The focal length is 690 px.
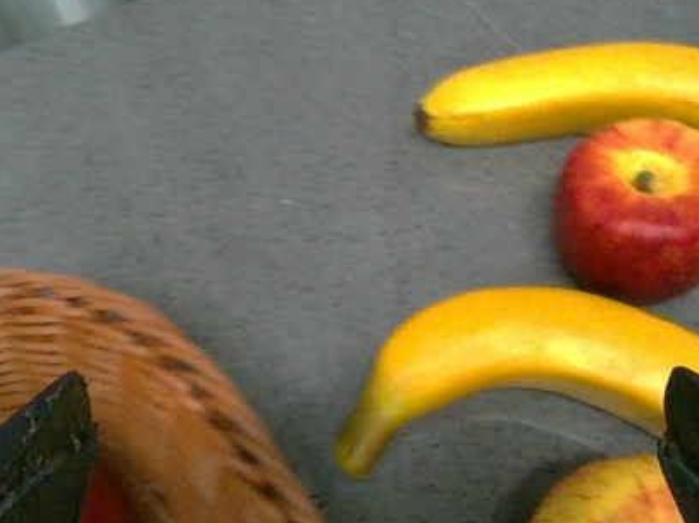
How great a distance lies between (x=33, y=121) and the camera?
377mm

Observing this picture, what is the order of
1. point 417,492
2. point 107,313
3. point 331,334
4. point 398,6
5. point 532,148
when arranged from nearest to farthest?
point 107,313
point 417,492
point 331,334
point 532,148
point 398,6

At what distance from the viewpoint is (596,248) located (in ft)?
0.867

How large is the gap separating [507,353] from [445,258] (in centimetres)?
7.0

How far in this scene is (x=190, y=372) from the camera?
0.724ft

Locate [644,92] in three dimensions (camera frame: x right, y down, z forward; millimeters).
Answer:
(133, -77, 317)

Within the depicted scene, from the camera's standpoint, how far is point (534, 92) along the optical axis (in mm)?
322

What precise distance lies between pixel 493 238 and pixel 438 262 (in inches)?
1.13

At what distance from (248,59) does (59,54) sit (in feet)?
0.401

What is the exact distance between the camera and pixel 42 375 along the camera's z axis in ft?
0.825

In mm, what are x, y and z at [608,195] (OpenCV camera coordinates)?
(95, -25, 260)

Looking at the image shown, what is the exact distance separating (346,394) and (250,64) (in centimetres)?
21.0

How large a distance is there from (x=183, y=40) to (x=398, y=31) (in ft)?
0.427

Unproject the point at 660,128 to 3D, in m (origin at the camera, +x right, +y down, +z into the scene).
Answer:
(0.120, -0.052, 0.272)

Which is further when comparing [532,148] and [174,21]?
[174,21]

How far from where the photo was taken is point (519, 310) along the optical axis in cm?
26.0

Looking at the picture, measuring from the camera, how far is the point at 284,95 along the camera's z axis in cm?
37.6

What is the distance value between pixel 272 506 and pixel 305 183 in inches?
7.17

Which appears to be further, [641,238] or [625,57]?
[625,57]

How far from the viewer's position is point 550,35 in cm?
38.9

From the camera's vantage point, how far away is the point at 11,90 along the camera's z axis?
394 mm

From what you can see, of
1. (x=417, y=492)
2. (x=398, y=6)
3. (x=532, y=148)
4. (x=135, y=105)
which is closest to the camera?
(x=417, y=492)

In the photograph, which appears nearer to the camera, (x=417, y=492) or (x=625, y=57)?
(x=417, y=492)
